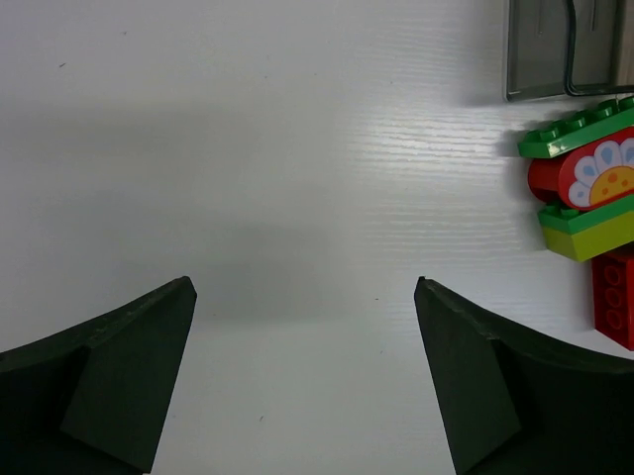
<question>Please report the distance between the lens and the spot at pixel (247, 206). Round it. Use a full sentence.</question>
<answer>The spot at pixel (247, 206) lies at roughly 25 centimetres from the camera.</answer>
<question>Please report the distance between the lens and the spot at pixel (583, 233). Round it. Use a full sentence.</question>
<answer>The spot at pixel (583, 233) lies at roughly 23 centimetres from the camera.</answer>
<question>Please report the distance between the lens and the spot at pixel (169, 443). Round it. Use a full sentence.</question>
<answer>The spot at pixel (169, 443) lies at roughly 29 centimetres from the camera.</answer>
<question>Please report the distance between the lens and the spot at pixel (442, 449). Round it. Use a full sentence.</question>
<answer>The spot at pixel (442, 449) lies at roughly 29 centimetres from the camera.</answer>
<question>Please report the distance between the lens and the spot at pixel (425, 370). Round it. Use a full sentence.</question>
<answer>The spot at pixel (425, 370) lies at roughly 28 centimetres from the camera.</answer>
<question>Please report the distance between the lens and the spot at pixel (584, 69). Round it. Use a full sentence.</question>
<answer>The spot at pixel (584, 69) lies at roughly 23 centimetres from the camera.</answer>
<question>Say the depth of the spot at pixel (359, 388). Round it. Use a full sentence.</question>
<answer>From where the picture was taken, the spot at pixel (359, 388) is about 28 centimetres away.</answer>
